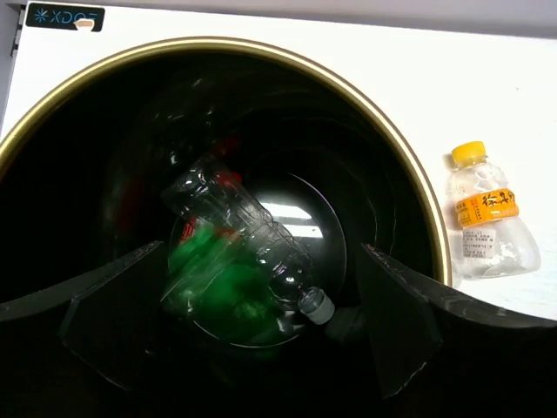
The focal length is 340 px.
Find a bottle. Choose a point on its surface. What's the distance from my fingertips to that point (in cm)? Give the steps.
Where the fingertips would meet: at (259, 250), depth ≈ 14.9 cm
Bottle: at (499, 247), depth ≈ 36.1 cm
Ahead = object depth - fingertip depth = 36.1 - 14.9 = 21.2 cm
Right of the fingertips ≈ 24.8 cm
Down from the fingertips ≈ 2.1 cm
Total distance = √(ahead² + right² + down²) = √(21.2² + 24.8² + 2.1²) = 32.7 cm
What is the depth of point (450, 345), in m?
0.07
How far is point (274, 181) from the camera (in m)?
0.41
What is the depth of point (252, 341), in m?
0.36
